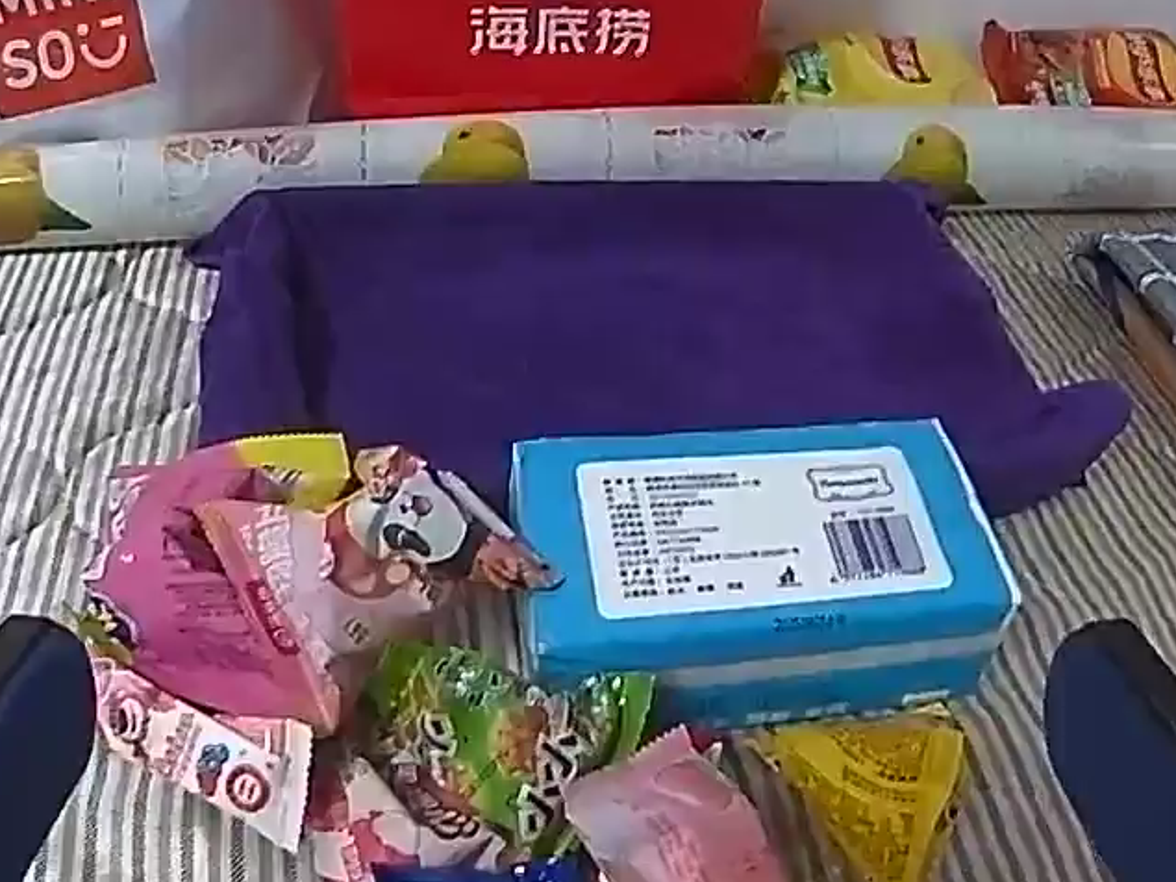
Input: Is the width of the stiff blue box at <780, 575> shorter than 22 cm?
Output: yes
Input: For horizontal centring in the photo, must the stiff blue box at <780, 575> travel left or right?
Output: left
